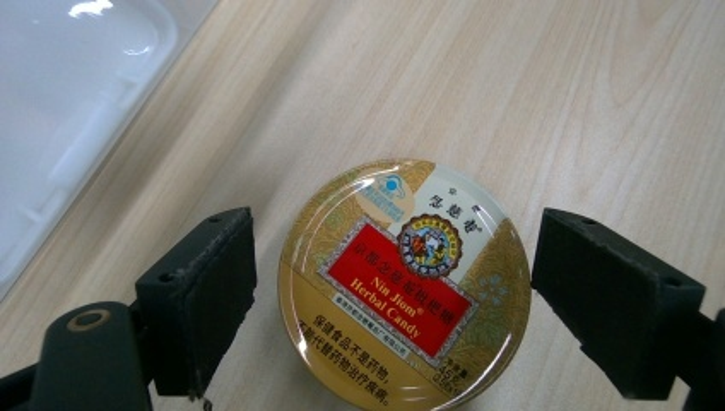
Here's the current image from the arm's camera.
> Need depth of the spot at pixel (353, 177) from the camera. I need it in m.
0.108
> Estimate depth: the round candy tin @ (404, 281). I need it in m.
0.102
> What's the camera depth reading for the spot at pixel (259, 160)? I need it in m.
0.135
